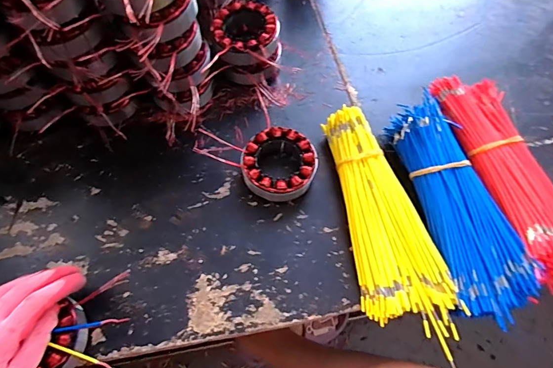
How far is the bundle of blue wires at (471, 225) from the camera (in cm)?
42.0
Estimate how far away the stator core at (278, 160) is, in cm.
45.0
